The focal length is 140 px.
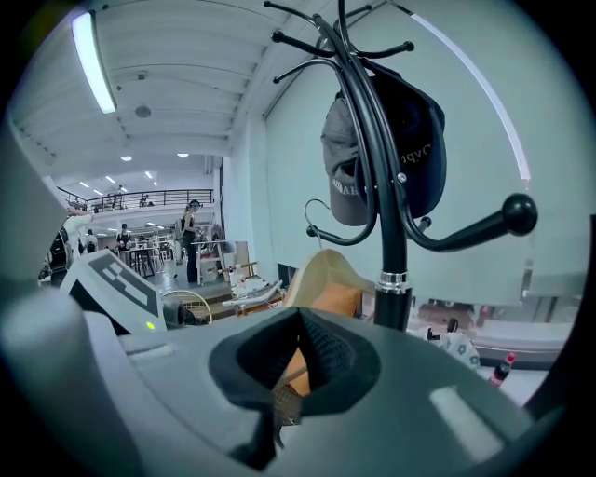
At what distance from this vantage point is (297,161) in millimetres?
1039

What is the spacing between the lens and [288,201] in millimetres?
1198

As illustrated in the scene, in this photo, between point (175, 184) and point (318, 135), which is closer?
point (318, 135)

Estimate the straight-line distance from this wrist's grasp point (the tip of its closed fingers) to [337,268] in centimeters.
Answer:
10.1

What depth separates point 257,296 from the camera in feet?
2.745

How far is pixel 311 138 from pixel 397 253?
1039 millimetres

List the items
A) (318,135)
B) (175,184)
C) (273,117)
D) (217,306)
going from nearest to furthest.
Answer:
1. (318,135)
2. (273,117)
3. (217,306)
4. (175,184)

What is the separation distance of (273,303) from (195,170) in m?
7.872

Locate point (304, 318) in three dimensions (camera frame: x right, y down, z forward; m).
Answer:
(0.004, 0.058, 0.095)

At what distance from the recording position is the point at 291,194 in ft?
3.753

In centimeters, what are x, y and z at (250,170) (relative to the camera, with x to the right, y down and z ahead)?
(-54.1, -74.0, 142.5)

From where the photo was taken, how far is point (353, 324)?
0.255 feet

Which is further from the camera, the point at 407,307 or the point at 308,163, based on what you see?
the point at 308,163

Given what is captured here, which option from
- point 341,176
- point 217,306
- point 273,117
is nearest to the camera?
point 341,176

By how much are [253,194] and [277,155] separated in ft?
1.575

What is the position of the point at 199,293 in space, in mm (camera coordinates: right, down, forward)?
(-1599, 886, 1911)

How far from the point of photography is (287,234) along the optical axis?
49.40 inches

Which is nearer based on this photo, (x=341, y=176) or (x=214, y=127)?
(x=341, y=176)

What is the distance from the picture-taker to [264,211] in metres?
1.490

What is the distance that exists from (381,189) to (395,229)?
0.052 metres

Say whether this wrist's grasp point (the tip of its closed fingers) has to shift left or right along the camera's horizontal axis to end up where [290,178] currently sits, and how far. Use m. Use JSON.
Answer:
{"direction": "left", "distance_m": 0.070}

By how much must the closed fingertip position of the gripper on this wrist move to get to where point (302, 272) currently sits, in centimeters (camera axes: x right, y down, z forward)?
(1.1, -1.2, 5.6)

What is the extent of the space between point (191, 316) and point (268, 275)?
2.939 ft

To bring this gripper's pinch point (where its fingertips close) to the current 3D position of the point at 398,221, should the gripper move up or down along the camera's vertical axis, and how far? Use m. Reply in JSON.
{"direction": "up", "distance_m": 0.072}

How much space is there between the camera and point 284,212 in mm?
1264

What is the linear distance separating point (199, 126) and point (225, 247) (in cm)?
256.9

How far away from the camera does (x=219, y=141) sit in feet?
7.097
